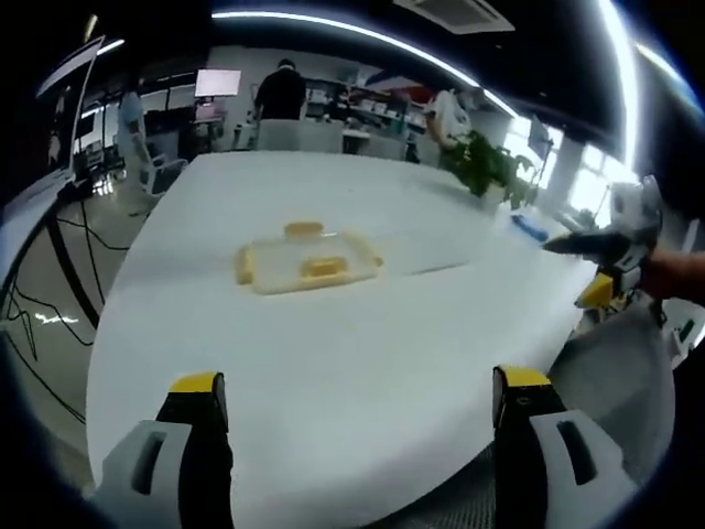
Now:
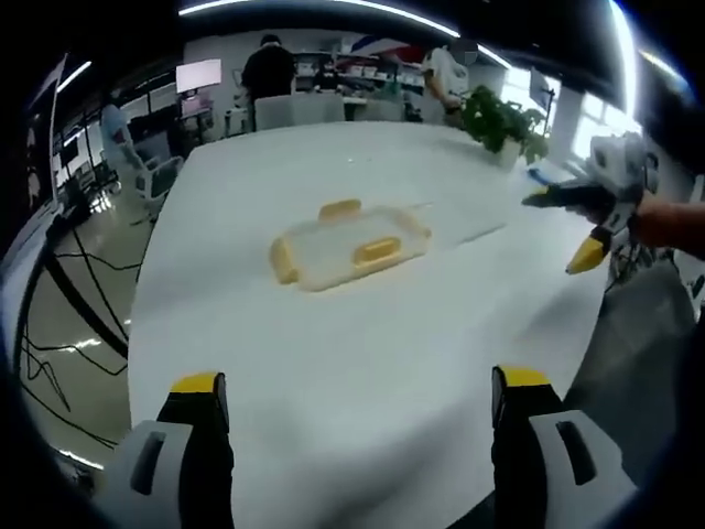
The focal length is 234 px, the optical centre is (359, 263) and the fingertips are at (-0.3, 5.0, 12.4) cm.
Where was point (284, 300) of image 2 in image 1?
[236, 299]
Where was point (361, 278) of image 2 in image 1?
[310, 290]
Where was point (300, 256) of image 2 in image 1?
[258, 263]
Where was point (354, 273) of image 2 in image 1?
[301, 285]
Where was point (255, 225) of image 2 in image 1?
[230, 232]
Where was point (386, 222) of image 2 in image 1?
[342, 245]
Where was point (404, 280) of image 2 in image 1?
[351, 298]
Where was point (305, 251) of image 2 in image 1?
[264, 260]
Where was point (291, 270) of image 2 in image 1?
[246, 273]
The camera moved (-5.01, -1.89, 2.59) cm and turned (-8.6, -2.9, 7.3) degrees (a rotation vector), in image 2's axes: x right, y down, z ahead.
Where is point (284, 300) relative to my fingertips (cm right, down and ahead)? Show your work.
In image 1: (236, 299)
Lens distortion: too large to triangulate
Estimated depth ≈ 22.8 cm
Right of the camera ≈ -7.6 cm
Down from the camera ≈ 3.8 cm
Offset = (right, down, depth) − fingertips = (-7.6, 3.8, 22.8) − (-0.3, 5.0, 12.4) = (-7.3, -1.2, 10.4) cm
Would the fingertips close on that exact spot? no
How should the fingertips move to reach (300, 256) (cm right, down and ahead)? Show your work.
In image 1: (258, 263)
Lens distortion: too large to triangulate
Estimated depth ≈ 27.1 cm
Right of the camera ≈ -7.0 cm
Down from the camera ≈ -0.9 cm
Offset = (right, down, depth) − fingertips = (-7.0, -0.9, 27.1) − (-0.3, 5.0, 12.4) = (-6.7, -5.9, 14.7) cm
Would the fingertips close on that exact spot? no
